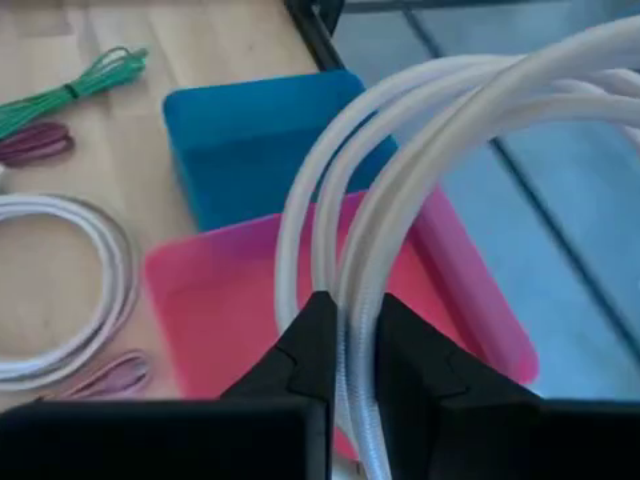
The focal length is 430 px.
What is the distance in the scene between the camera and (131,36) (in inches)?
17.05

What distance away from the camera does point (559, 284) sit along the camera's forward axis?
161.5cm

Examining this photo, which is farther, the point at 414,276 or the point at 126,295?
the point at 414,276

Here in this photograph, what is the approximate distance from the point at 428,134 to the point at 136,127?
368 mm

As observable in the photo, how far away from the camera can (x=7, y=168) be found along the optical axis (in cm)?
34.3

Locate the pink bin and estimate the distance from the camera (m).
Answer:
(236,287), 0.351 m

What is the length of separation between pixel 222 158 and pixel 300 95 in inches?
3.82

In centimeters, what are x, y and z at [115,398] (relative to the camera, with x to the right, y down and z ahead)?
(-14.0, 10.8, 29.2)

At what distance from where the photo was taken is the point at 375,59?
1852mm

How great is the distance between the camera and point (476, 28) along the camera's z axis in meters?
2.174

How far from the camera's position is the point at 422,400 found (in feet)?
0.218

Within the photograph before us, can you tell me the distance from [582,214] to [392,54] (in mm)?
1057

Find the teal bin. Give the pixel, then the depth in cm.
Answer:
[256,134], 42.3 cm

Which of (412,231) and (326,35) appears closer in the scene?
(412,231)

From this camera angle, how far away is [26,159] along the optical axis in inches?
13.73

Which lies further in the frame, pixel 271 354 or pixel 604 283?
pixel 604 283

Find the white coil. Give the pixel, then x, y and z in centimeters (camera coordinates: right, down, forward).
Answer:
(351, 296), at (0.7, 1.2, 9.3)

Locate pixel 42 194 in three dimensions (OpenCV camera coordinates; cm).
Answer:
(-22.3, -3.7, 34.1)

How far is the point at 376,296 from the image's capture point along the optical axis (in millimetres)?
91

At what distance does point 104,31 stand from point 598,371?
1735 millimetres
